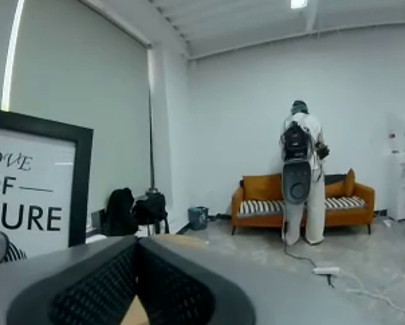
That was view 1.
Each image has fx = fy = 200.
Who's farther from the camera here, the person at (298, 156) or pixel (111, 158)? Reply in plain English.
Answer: The person at (298, 156) is further.
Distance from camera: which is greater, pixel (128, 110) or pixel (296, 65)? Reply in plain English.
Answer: pixel (296, 65)
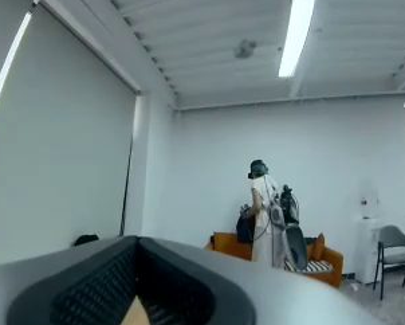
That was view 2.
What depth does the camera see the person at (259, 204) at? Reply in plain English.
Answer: It's about 2.21 m away.
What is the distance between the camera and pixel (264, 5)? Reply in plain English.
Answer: That's 1.68 m.
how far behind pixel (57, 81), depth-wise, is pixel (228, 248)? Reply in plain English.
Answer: Roughly 1.65 m.
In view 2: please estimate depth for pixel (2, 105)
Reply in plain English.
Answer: Somewhere near 0.79 m.
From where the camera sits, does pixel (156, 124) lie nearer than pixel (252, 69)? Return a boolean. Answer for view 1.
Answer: True
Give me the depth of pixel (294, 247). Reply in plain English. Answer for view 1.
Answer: 2.23 m, roughly.
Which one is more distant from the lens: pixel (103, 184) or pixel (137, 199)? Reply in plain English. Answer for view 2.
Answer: That would be pixel (137, 199).
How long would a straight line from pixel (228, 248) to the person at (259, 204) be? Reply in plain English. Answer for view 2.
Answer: approx 1.03 m
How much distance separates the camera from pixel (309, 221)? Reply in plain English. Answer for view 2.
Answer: I'd estimate 2.94 m.
